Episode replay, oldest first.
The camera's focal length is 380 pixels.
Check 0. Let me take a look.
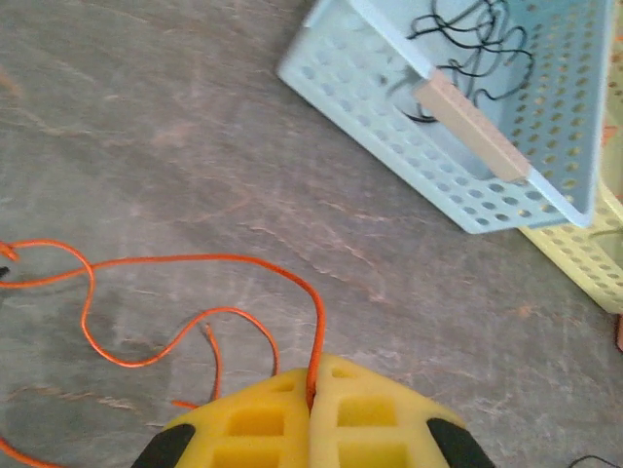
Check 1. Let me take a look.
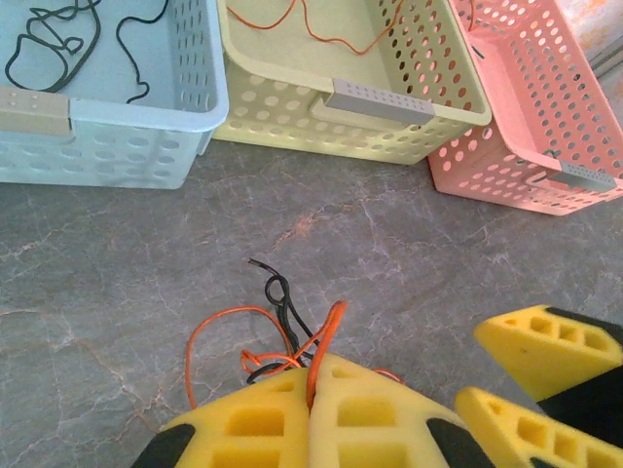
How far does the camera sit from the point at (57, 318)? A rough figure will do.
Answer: 7 in.
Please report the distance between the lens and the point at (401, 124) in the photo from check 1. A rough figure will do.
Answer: 11 in.
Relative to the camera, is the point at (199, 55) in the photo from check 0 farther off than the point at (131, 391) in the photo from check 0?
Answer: Yes.
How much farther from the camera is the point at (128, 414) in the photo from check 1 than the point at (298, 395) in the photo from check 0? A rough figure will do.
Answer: 5 in.
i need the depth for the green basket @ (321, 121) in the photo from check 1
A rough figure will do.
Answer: 10 in.
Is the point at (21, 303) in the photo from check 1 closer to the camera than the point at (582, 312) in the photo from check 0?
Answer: Yes.
